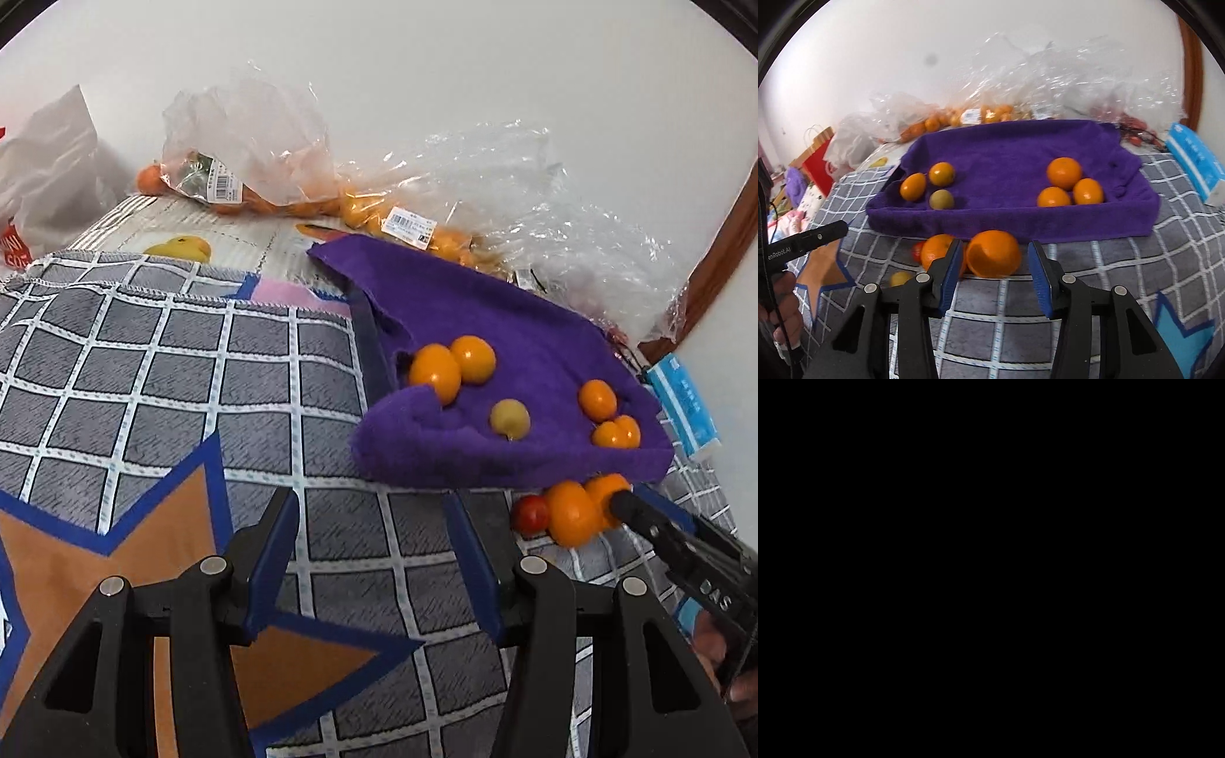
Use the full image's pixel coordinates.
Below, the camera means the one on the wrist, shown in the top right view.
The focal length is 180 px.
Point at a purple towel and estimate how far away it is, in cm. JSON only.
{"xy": [1006, 152], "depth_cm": 28.1}
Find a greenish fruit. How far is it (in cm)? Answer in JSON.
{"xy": [941, 200], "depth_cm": 19.2}
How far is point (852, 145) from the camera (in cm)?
44.9
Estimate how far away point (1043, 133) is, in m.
0.29
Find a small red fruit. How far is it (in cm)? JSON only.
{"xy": [915, 251], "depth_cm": 15.6}
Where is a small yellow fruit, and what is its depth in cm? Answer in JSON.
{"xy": [900, 278], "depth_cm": 13.4}
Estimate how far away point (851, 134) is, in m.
0.43
